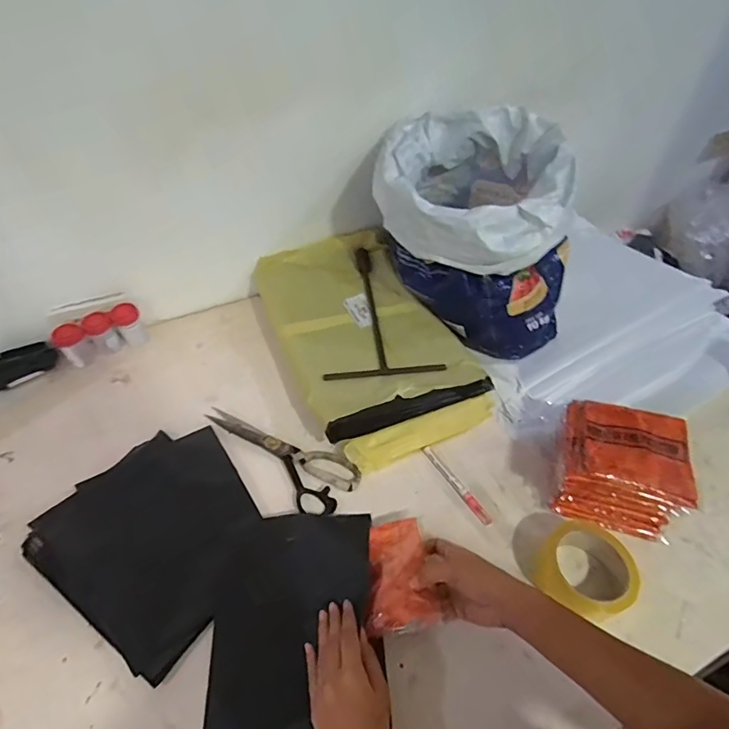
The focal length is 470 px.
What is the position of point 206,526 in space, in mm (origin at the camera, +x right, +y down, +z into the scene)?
(-202, 207, 601)

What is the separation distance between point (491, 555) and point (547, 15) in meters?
1.144

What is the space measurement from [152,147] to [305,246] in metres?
0.285

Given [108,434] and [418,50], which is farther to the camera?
[418,50]

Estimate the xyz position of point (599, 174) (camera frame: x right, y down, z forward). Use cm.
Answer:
(68.0, -55.2, 135.9)

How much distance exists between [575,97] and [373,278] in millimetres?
884

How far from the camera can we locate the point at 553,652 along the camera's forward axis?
0.441 meters

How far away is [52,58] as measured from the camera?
0.606 meters

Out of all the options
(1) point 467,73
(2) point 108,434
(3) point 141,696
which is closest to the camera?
(3) point 141,696

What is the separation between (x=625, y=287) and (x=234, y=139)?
0.855 m

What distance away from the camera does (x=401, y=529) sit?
0.577 meters

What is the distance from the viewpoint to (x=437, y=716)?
0.467 meters

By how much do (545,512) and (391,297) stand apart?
41.4 centimetres

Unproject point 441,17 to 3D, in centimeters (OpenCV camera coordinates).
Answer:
(20.0, -90.6, 122.5)

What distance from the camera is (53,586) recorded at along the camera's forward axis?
54.9cm

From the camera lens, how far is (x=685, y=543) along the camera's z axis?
590mm

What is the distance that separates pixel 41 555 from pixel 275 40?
723 mm

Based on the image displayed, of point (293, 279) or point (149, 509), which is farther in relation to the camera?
point (293, 279)

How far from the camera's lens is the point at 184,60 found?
2.099 feet

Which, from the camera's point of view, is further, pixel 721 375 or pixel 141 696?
pixel 721 375

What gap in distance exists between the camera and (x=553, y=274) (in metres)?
0.759

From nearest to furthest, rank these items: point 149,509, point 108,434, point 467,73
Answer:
point 149,509, point 108,434, point 467,73

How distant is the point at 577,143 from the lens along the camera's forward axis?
135.6 centimetres
